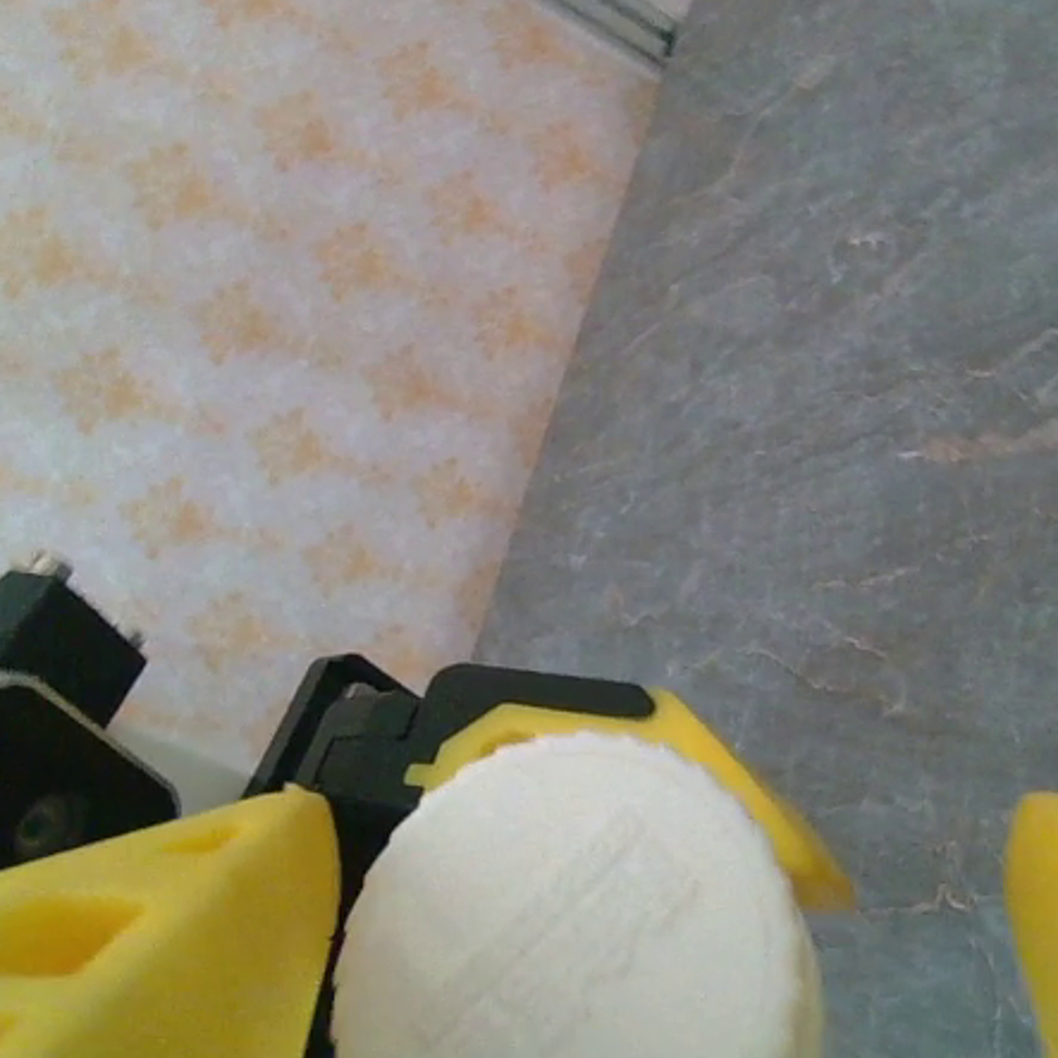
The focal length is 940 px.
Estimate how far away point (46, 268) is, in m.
0.592
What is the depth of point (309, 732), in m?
0.170
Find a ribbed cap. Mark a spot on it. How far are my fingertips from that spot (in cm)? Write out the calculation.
Where the fingertips would meet: pixel (672, 837), depth ≈ 9.3 cm
Ribbed cap: pixel (576, 911), depth ≈ 8.0 cm
Forward = object depth − fingertip depth = 8.0 − 9.3 = -1.3 cm
Right of the fingertips ≈ -0.8 cm
Down from the fingertips ≈ 0.2 cm
Total distance = √(forward² + right² + down²) = √((-1.3)² + (-0.8)² + 0.2²) = 1.5 cm
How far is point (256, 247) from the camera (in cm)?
65.0
